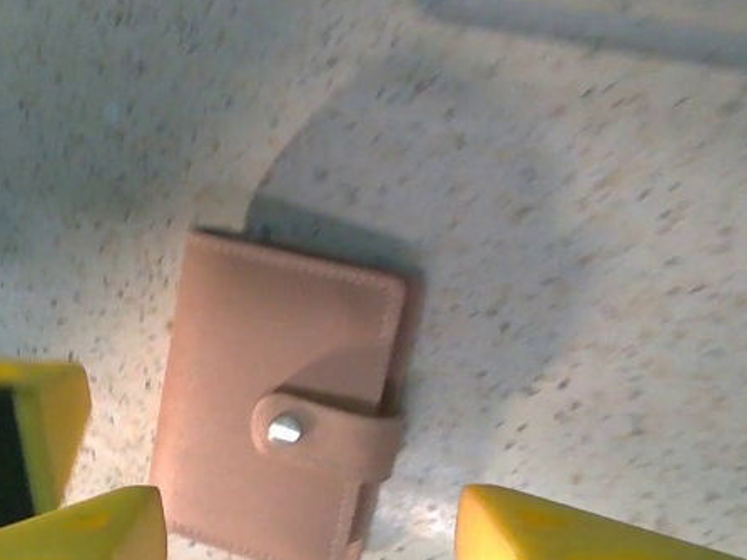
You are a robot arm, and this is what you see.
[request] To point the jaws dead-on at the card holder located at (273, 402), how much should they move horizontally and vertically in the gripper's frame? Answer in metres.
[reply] 0.010 to the left; 0.051 down
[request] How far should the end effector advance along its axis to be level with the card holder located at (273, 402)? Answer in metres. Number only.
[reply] 0.094
